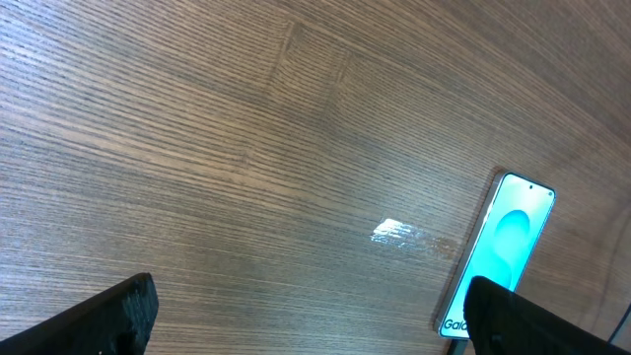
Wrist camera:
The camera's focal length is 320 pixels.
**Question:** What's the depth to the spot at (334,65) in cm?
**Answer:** 18.6 centimetres

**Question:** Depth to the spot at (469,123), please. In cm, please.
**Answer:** 23.1 centimetres

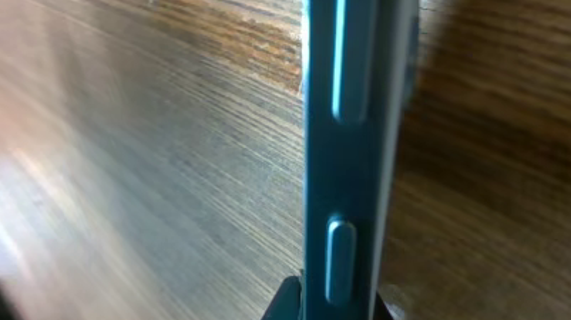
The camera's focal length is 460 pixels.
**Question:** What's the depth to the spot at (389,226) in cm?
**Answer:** 12.6 centimetres

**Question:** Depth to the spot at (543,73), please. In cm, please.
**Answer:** 8.8 centimetres

